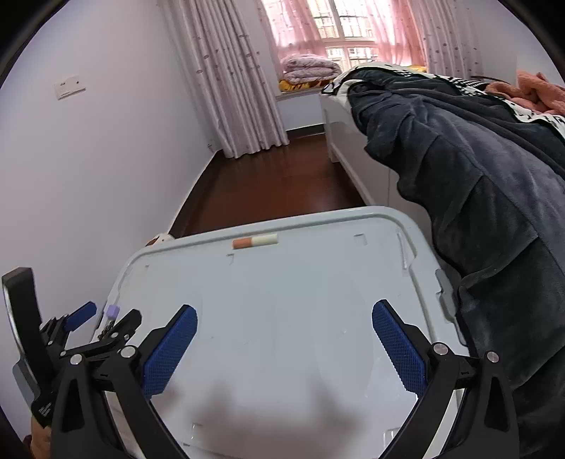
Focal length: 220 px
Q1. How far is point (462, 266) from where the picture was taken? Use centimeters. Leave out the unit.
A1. 23.4

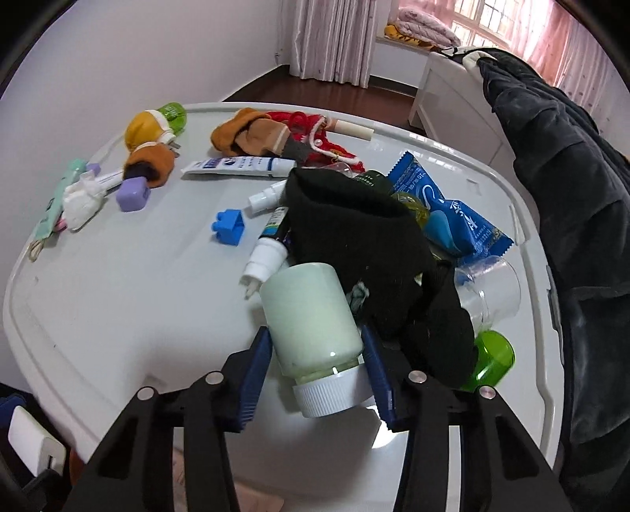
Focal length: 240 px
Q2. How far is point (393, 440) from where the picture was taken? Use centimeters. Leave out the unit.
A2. 11.1

